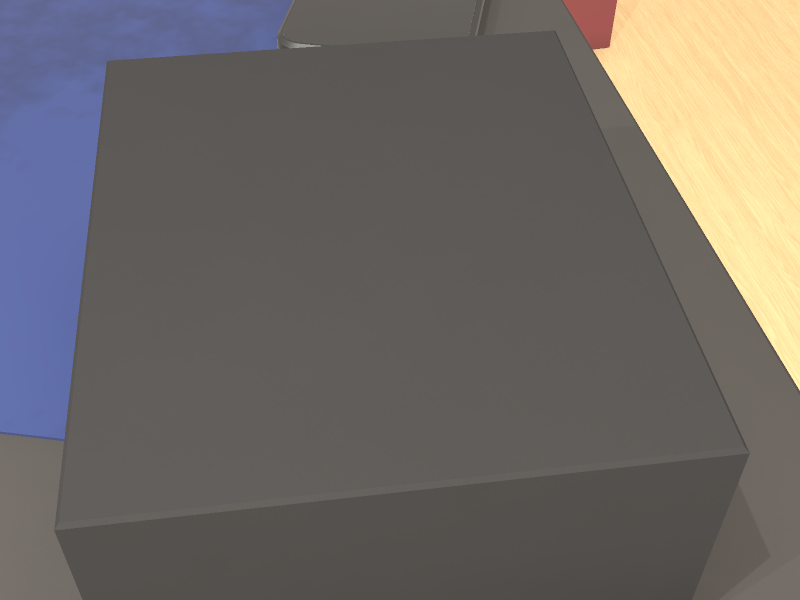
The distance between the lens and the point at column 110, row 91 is 25 cm.
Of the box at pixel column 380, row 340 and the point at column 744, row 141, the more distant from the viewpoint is the point at column 744, row 141.
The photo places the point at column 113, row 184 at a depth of 22 cm.
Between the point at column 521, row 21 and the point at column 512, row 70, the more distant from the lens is the point at column 521, row 21.
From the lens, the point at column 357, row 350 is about 19 cm away.
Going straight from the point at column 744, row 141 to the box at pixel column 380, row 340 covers 185 cm.
